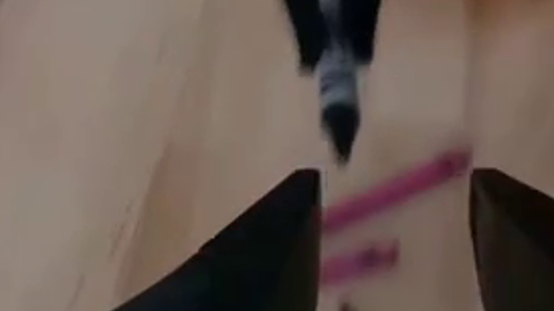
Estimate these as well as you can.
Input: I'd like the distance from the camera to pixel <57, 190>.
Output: 30.4 cm
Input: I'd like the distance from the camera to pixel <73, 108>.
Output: 32.3 cm
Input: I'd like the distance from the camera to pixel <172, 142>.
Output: 30.5 cm
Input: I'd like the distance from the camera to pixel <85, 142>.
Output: 31.3 cm
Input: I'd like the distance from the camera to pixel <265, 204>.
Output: 9.1 cm
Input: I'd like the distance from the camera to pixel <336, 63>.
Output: 13.9 cm
